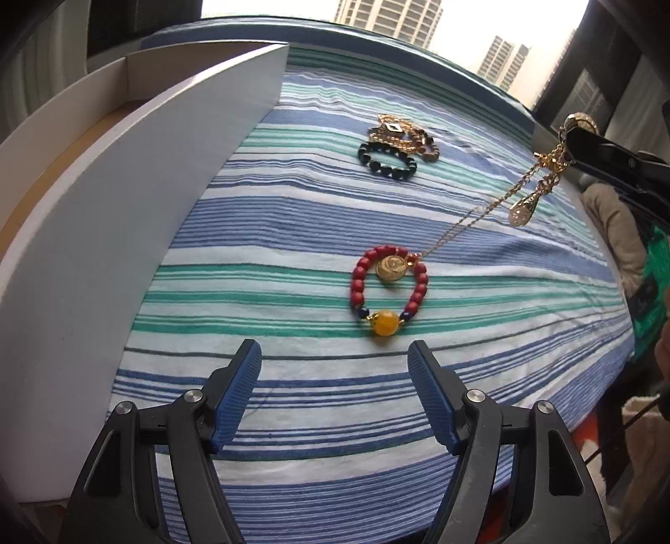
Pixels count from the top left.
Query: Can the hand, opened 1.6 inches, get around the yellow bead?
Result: yes
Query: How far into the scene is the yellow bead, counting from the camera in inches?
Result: 6.2 inches
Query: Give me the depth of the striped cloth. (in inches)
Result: 4.6 inches
